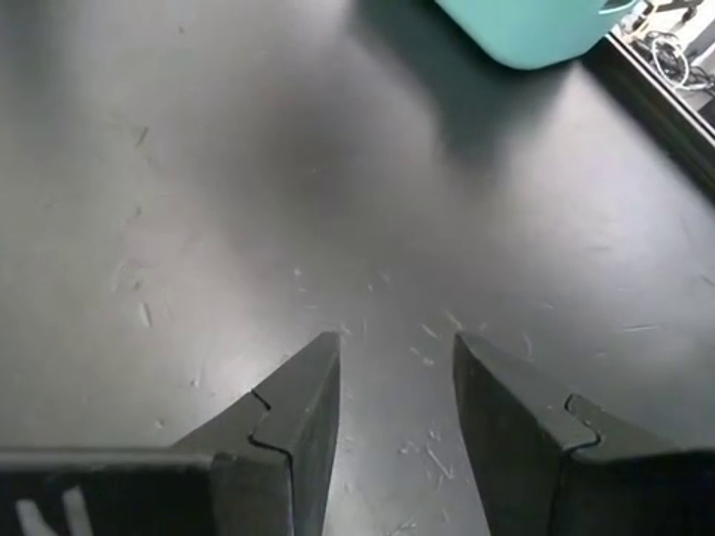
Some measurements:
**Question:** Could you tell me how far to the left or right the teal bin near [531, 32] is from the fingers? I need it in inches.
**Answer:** right: 4.3 in

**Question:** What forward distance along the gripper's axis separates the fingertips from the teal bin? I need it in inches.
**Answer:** 10.3 in

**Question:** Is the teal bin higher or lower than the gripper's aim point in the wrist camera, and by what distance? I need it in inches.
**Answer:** up: 3.6 in

